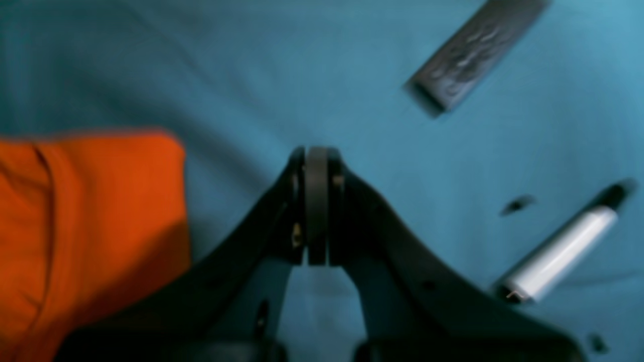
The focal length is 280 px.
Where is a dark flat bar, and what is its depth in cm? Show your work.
Position in the image: (473, 50)
Opposite edges: (463, 25), (500, 61)
Size in pixels = √((500 − 463)² + (61 − 25)²) = 52 px
True size ≈ 4.3 cm
Depth = focal length × true size / size in pixels = 280 × 4.3 / 52 = 23.2 cm
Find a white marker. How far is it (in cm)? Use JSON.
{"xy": [558, 251], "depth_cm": 21.0}
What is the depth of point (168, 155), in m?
0.188
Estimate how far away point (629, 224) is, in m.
0.228
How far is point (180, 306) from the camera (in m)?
0.051
